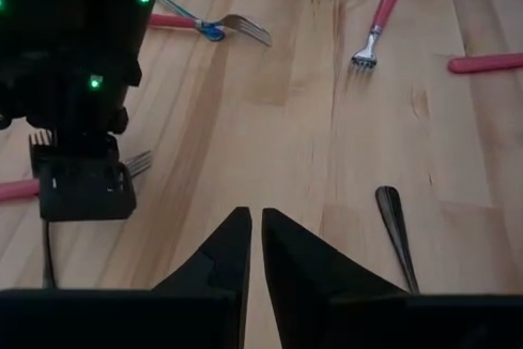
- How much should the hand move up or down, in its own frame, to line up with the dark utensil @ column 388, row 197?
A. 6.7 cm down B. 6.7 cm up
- A.
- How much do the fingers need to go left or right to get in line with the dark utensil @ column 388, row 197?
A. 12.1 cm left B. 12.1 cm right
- B.
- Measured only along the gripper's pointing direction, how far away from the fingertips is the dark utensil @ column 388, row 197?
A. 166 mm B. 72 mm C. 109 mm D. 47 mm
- A.
